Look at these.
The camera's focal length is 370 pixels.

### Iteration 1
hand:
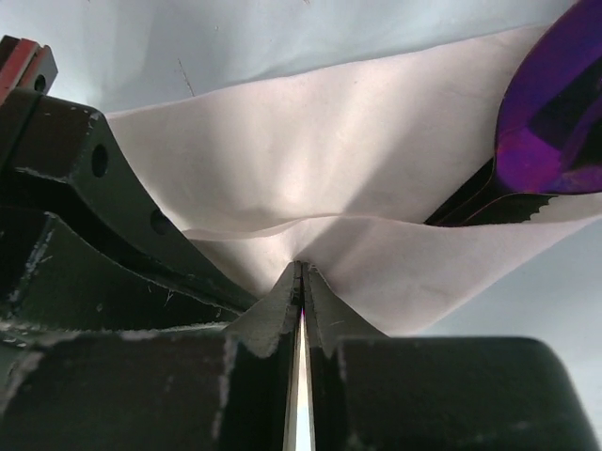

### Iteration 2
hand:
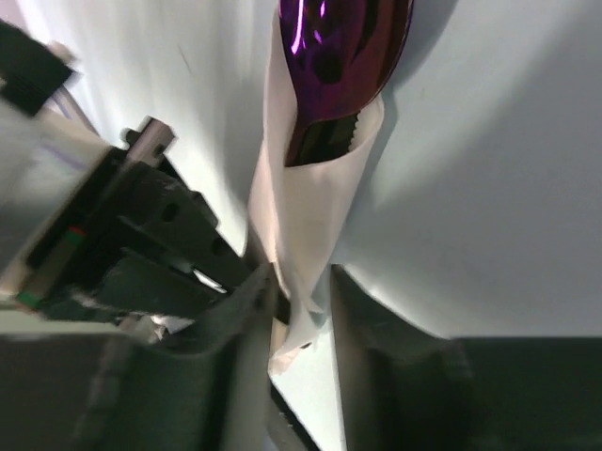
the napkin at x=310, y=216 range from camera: 13.4 cm
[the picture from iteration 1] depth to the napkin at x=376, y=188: 11.6 cm
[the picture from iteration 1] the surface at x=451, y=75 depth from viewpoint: 9.3 cm
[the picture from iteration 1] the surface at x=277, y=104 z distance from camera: 11.9 cm
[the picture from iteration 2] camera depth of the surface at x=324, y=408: 26.4 cm
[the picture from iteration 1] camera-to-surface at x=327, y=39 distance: 10.5 cm
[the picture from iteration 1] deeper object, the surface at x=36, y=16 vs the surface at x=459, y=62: the surface at x=36, y=16
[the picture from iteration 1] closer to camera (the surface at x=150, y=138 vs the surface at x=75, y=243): the surface at x=75, y=243
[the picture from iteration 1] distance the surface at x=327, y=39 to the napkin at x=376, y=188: 4.6 cm
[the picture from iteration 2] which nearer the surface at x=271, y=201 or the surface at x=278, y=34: the surface at x=278, y=34
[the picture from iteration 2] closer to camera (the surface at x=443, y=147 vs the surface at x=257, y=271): the surface at x=443, y=147
